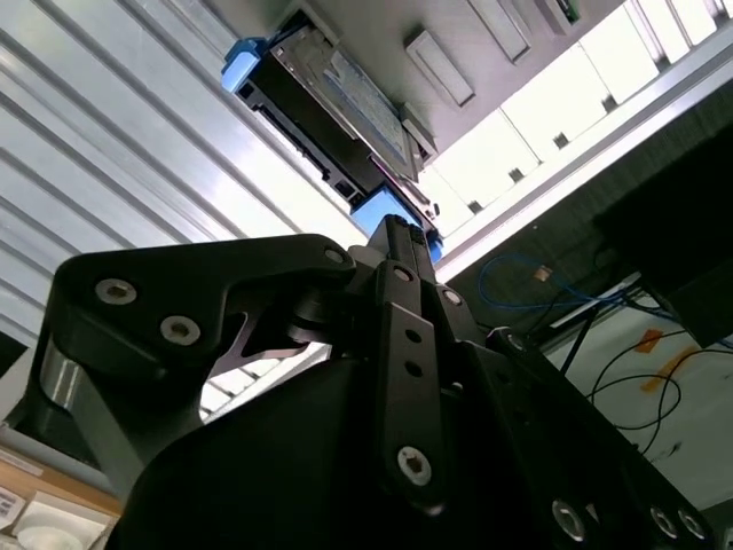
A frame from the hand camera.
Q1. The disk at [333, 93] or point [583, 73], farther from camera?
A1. Point [583, 73]

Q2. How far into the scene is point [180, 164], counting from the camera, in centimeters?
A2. 34.8 centimeters

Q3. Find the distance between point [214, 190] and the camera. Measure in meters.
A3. 0.360 meters

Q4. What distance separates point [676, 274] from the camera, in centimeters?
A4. 97.6 centimeters

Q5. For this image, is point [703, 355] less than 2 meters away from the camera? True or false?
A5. True

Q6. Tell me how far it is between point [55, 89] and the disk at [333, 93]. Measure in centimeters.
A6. 24.6 centimeters

